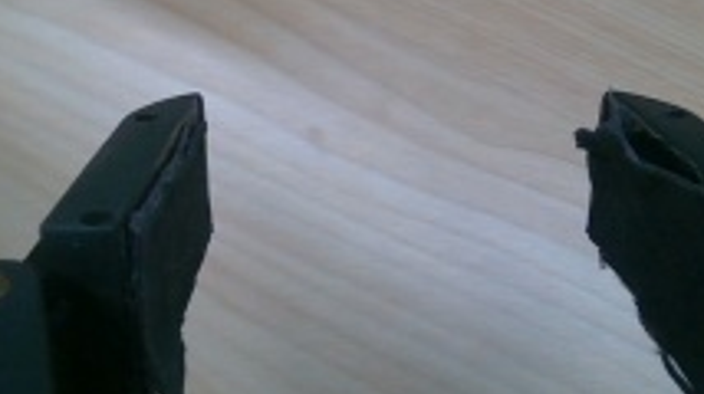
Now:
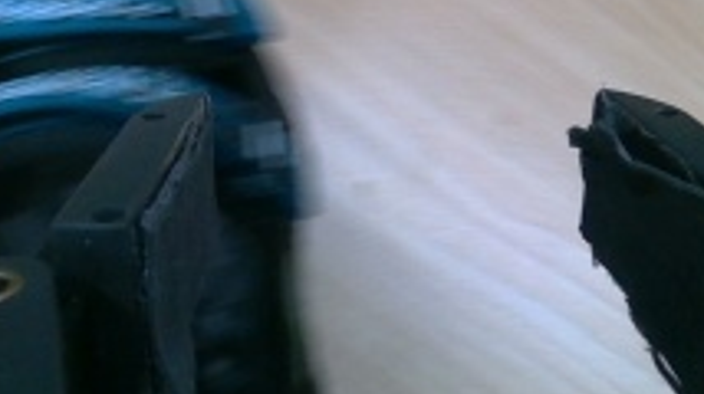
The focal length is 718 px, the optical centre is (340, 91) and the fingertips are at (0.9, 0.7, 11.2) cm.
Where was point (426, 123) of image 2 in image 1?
[381, 57]
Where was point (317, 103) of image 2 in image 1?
[258, 52]
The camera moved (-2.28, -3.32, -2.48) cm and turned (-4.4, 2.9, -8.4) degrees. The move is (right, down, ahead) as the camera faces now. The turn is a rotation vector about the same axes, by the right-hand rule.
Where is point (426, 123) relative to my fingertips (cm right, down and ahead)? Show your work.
In image 1: (381, 57)
Lens distortion: small
With the camera's turn undone = (381, 57) rotated by (4.4, -2.9, 8.4) degrees = (353, 5)
Parallax in y = 5 − 123 = -118 px
Pixels from centre = 5 − 91 = -86 px
Depth = (focal length × move down − pixels from centre × move ahead) ÷ parallax = (718 × (-3.32) − (-86) × (-2.48)) ÷ (-118) = (-2383.76 − 213.28) ÷ (-118) = -2597.04 ÷ (-118) = 22.0 cm
Right of the camera = (x − centre x) × depth ÷ focal length = (426 − 340) × 22.0 ÷ 718 = 2.6 cm
Down from the camera = (y − centre y) × depth ÷ focal length = (123 − 91) × 22.0 ÷ 718 = 1.0 cm
From the fingertips = (right, down, depth) − fingertips = (2.6, 1.0, 22.0) − (0.9, 0.7, 11.2) = (1.7, 0.3, 10.8) cm
Would the fingertips close on that exact spot? no
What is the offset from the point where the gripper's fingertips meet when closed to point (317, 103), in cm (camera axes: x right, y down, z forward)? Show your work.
In image 1: (258, 52)
Lens distortion: small
With the camera's turn undone = (258, 52) rotated by (4.4, -2.9, 8.4) degrees = (231, -18)
Parallax in y = -18 − 103 = -121 px
Pixels from centre = -18 − 91 = -109 px
Depth = (focal length × move down − pixels from centre × move ahead) ÷ parallax = (718 × (-3.32) − (-109) × (-2.48)) ÷ (-121) = (-2383.76 − 270.32) ÷ (-121) = -2654.08 ÷ (-121) = 21.9 cm
Right of the camera = (x − centre x) × depth ÷ focal length = (317 − 340) × 21.9 ÷ 718 = -0.7 cm
Down from the camera = (y − centre y) × depth ÷ focal length = (103 − 91) × 21.9 ÷ 718 = 0.4 cm
From the fingertips = (right, down, depth) − fingertips = (-0.7, 0.4, 21.9) − (0.9, 0.7, 11.2) = (-1.6, -0.3, 10.7) cm
Would the fingertips close on that exact spot? no
